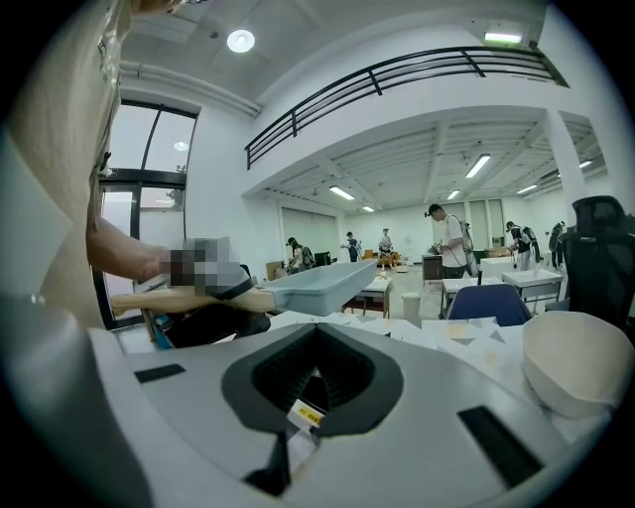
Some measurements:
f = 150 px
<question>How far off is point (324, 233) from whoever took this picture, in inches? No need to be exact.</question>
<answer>It's about 220 inches away.</answer>
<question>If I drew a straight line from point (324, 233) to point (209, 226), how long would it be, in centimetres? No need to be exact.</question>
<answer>Straight line: 385 centimetres.</answer>
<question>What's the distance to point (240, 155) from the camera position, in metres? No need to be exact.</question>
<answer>Close to 3.00 metres.</answer>
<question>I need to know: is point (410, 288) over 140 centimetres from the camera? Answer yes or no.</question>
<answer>yes</answer>
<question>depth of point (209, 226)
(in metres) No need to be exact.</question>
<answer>Roughly 2.59 metres.</answer>
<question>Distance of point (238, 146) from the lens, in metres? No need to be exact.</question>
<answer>Somewhere near 2.93 metres.</answer>
